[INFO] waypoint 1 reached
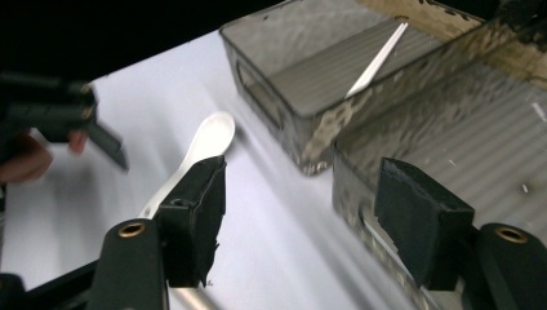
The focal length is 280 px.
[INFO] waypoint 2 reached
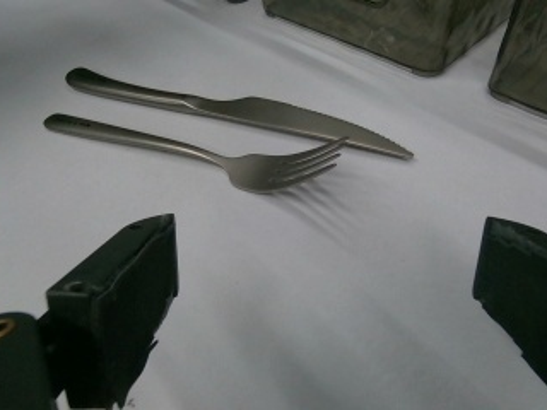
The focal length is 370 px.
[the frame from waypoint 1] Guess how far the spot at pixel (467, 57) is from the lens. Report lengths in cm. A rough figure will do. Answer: 24cm
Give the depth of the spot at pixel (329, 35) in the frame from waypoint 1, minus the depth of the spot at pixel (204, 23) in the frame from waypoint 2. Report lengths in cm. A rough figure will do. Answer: 6cm
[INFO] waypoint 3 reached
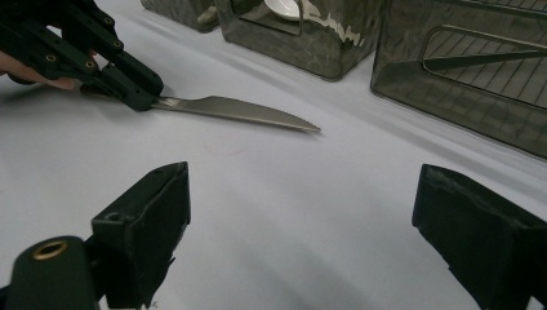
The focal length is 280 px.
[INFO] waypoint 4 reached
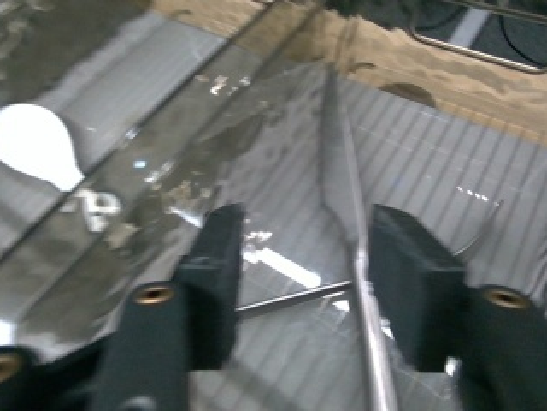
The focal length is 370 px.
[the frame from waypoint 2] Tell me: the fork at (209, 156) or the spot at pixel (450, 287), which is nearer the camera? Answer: the spot at pixel (450, 287)
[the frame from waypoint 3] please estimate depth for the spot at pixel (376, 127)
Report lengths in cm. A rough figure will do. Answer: 19cm
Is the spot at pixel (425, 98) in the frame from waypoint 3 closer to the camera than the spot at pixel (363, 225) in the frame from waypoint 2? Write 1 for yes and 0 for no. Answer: 0
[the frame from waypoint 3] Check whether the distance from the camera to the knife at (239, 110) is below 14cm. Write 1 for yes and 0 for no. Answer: 0
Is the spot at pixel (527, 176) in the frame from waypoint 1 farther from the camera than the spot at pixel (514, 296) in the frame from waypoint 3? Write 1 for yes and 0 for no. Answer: 1
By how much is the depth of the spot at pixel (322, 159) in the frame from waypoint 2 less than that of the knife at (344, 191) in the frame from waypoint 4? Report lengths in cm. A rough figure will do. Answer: 5cm
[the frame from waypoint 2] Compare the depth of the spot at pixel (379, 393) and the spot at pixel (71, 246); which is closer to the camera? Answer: the spot at pixel (379, 393)
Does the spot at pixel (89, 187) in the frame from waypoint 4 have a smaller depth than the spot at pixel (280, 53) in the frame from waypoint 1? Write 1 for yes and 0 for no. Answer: 1
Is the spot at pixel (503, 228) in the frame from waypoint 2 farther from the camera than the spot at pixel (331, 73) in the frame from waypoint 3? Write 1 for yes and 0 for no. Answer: 0
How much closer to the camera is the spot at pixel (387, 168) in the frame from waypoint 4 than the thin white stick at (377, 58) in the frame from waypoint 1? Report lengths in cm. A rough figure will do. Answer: 10cm
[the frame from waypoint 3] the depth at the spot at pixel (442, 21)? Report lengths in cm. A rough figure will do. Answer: 16cm
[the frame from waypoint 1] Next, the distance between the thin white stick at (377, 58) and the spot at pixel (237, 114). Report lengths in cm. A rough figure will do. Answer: 18cm
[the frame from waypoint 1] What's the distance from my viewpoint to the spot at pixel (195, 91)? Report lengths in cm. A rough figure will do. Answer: 35cm
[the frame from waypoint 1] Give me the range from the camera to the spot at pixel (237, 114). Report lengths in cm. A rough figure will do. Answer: 31cm
